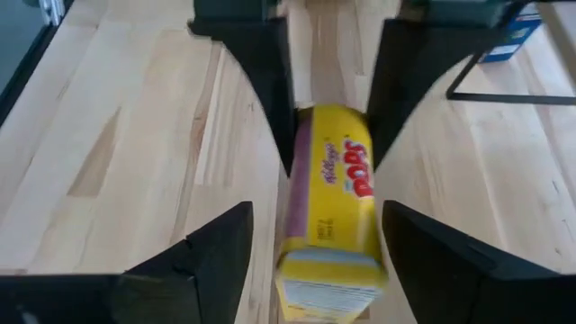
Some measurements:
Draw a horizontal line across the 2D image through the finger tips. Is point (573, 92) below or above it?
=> above
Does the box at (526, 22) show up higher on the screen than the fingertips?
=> yes
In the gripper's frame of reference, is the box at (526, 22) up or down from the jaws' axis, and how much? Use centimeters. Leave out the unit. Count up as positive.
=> 9.0
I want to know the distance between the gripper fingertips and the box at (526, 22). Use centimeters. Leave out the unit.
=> 39.1
